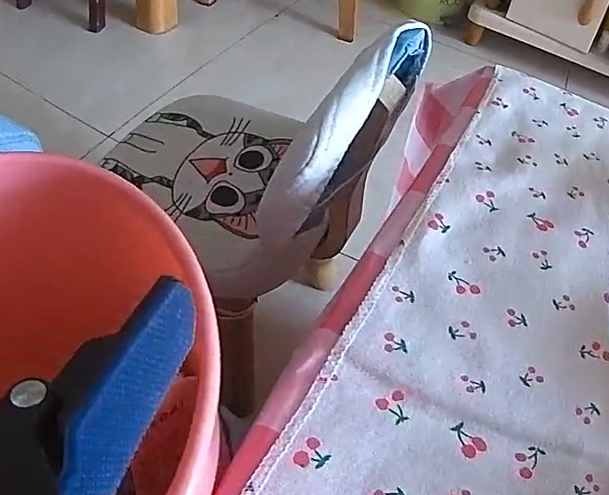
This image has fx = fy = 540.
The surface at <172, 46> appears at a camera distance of 1225 mm.
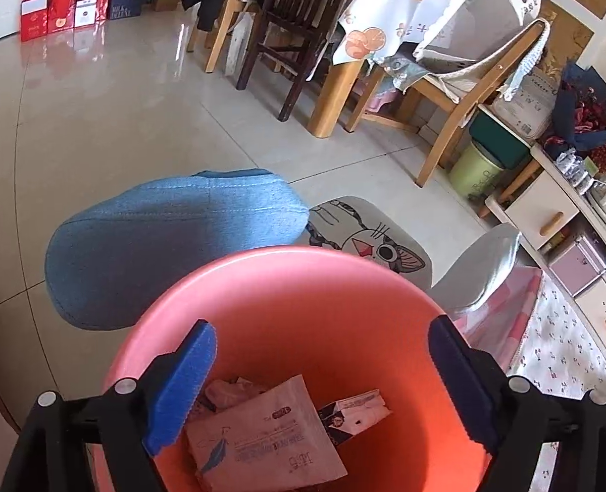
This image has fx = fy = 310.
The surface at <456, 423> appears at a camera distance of 163 mm.
